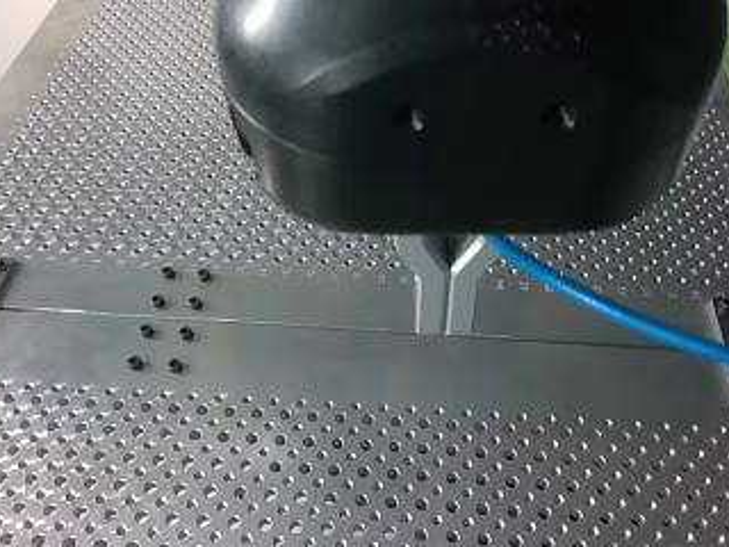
If you measured from the camera, would the spot at pixel (465,500) or the spot at pixel (618,299) be closer?
Answer:
the spot at pixel (465,500)
Please give distance of the spot at pixel (1,425) from the spot at pixel (217,356). A rough figure will do.
Answer:
153 mm
Estimate the camera's range to the spot at pixel (1,425). A rough figure will do.
Answer:
493 mm
When you look at this photo, can you tell me which of the two, the spot at pixel (240,495) or the spot at pixel (158,256), is positioned farther away from the camera that took it?
Answer:
the spot at pixel (158,256)
What depth would a depth sensor at the camera report for the spot at pixel (217,356)? A rough figure will do.
Answer:
528 mm
How far does the spot at pixel (28,183) lie from the point of view of this shot? A rough figure will do.
Answer:
662 mm
